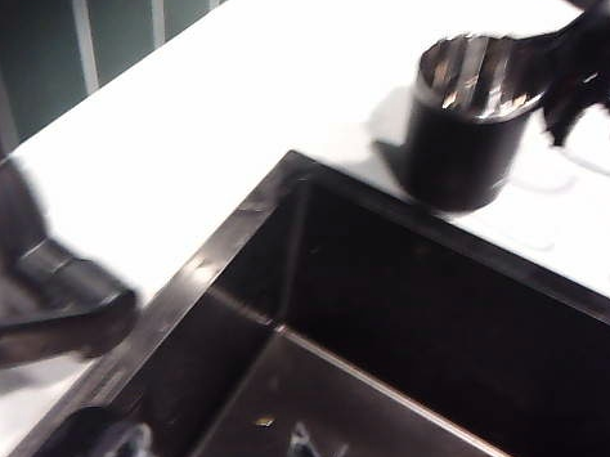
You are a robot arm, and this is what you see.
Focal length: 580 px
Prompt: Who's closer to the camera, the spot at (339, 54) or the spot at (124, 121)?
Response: spot at (124, 121)

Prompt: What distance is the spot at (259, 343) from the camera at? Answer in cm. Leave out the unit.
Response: 57.3

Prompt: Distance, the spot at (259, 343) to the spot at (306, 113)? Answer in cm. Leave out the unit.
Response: 22.6

